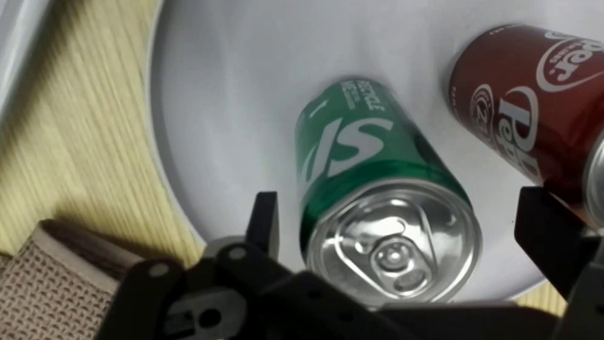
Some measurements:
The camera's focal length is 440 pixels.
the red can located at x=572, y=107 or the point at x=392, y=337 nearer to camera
The point at x=392, y=337.

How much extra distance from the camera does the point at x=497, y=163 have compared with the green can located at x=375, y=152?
0.105m.

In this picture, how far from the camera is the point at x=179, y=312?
0.101m.

